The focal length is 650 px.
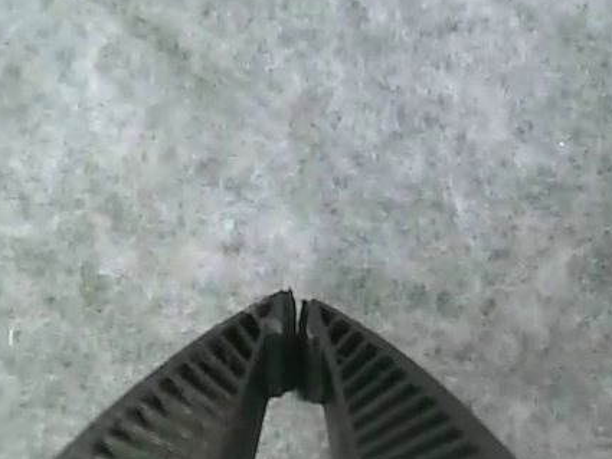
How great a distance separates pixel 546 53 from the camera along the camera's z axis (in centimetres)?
13.9

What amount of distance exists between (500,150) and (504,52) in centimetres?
2.2

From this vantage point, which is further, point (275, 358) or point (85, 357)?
point (85, 357)

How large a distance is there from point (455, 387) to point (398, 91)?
6.3 centimetres

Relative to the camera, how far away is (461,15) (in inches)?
5.50

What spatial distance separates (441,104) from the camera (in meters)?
0.138

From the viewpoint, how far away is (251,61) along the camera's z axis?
0.452 ft

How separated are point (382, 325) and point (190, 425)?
5.3 cm

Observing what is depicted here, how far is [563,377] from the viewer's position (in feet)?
0.437

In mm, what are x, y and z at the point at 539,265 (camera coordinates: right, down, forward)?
(49, 8, 135)

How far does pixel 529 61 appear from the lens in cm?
13.9

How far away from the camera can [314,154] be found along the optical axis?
0.136 meters

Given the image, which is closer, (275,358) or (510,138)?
(275,358)

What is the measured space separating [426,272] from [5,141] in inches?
3.55

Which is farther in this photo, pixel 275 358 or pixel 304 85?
pixel 304 85

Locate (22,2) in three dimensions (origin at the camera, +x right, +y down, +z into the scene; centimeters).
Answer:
(-5.9, -4.7, 13.8)

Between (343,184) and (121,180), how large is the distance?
4.5 cm

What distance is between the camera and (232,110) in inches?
5.38

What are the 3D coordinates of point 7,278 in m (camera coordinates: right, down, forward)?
(-0.059, 0.010, 0.134)

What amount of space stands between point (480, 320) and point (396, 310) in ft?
0.058

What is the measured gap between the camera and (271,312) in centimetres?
12.0
